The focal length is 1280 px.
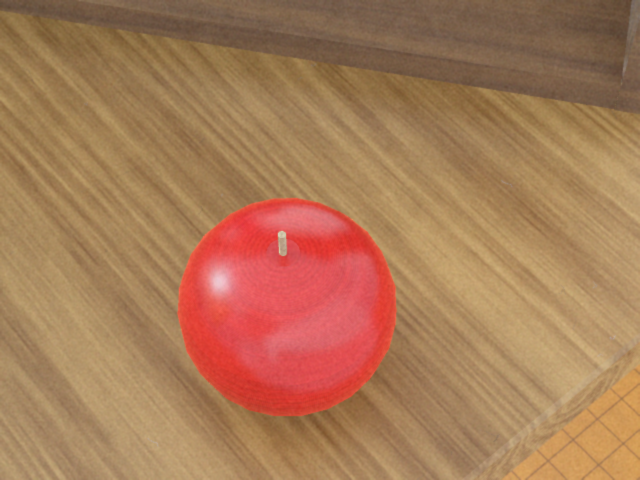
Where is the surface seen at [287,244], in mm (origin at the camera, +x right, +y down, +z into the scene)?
(-10, 1, 400)

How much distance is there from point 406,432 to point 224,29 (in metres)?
0.189

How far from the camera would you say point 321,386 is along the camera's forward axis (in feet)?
1.319

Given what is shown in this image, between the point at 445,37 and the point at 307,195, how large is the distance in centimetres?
8.9

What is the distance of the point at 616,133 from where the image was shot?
0.506m

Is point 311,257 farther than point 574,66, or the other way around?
point 574,66

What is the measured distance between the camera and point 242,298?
1.294 ft

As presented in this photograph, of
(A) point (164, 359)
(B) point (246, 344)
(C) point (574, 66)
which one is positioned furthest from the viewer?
(C) point (574, 66)

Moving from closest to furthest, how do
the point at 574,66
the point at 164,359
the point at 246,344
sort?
the point at 246,344 → the point at 164,359 → the point at 574,66

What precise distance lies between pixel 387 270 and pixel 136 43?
18.0cm

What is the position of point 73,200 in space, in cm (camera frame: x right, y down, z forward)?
(-9.5, -1.5, 49.3)

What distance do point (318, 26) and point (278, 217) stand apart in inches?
5.46

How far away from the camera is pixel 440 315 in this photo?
462 millimetres

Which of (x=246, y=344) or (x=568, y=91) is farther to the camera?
(x=568, y=91)

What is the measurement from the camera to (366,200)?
49.0 centimetres

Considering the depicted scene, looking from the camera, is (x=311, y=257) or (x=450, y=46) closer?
(x=311, y=257)

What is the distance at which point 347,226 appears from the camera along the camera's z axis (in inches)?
16.27

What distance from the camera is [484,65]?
0.508m

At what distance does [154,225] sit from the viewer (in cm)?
48.6

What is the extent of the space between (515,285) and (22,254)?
184 mm

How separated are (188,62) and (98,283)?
110 mm

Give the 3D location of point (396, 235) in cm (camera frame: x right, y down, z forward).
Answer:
(2.9, -0.2, 48.1)

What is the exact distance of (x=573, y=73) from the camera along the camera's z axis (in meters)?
0.505
